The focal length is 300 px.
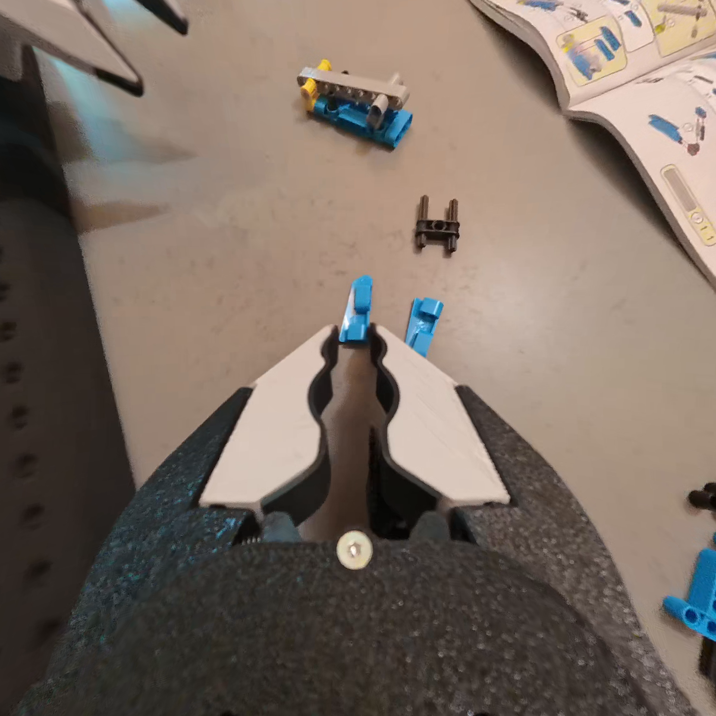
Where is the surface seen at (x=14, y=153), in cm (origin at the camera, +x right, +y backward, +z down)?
(-19.0, -16.6, -11.3)

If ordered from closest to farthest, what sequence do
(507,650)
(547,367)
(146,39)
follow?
(507,650) → (547,367) → (146,39)

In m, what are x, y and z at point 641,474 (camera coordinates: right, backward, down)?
(0.127, -0.134, 0.052)

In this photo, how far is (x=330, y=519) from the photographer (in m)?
0.135

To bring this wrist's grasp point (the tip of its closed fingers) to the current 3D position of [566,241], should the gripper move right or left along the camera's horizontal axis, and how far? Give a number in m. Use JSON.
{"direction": "right", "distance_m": 0.113}

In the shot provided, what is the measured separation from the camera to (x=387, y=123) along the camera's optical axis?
0.176m

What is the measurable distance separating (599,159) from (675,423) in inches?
5.88

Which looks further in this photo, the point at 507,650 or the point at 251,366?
the point at 251,366

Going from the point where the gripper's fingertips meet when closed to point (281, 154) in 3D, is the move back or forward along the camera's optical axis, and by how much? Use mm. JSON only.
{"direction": "forward", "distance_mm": 31}

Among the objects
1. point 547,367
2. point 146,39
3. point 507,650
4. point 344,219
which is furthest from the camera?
point 146,39

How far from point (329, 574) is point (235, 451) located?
3.8cm

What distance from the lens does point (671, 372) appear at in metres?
0.144

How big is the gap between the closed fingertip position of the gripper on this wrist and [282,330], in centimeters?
3.9

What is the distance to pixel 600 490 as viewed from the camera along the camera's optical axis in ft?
0.438

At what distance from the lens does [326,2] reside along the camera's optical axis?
21.1 centimetres

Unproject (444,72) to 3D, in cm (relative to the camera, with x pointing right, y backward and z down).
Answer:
(5.6, -19.3, -18.3)

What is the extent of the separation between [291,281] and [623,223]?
183 millimetres

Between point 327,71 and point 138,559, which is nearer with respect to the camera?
point 138,559

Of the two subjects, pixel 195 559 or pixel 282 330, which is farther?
pixel 282 330

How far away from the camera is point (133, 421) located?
149mm

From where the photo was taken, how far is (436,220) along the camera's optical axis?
6.32 inches

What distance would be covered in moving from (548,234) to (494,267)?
0.120ft

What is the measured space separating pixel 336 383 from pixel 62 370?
127 millimetres

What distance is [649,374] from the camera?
0.473 feet

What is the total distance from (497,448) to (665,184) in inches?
7.41

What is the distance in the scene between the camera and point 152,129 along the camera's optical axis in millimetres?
191

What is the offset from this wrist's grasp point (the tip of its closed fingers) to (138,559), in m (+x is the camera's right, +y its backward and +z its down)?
(-0.039, 0.098, 0.051)
